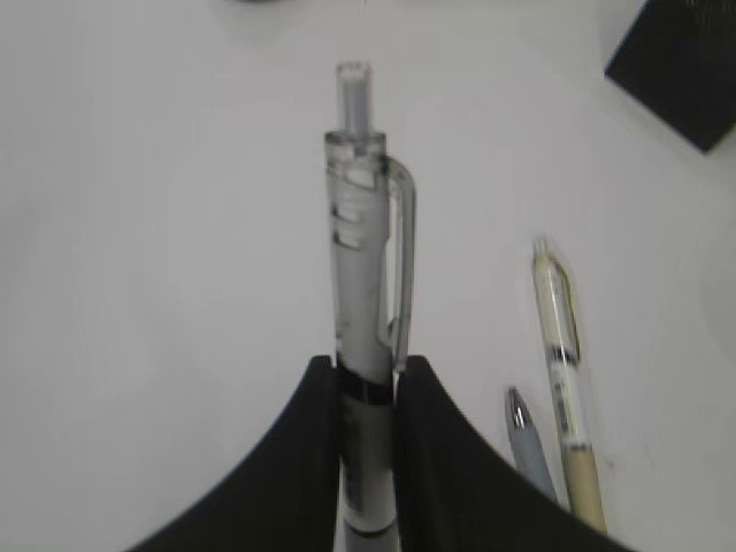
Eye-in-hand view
* **the spot at pixel (595, 404) depth from viewpoint:** 25.7 cm.
* **lens-to-spot at pixel (697, 426) distance:** 25.5 cm.
* **the spot at pixel (292, 500) observed depth:** 6.8 cm.
* **range the spot at pixel (281, 466) to the spot at pixel (78, 281):** 23.2 cm.
* **the spot at pixel (78, 281) distance from lens:** 27.0 cm.
* **nearer item, the spot at pixel (142, 395) vs the spot at pixel (281, 466):** The spot at pixel (281, 466).
* **straight-line distance the spot at pixel (292, 500) to the spot at pixel (595, 404):** 22.2 cm.
* **viewer distance to the spot at pixel (35, 491):** 23.4 cm.
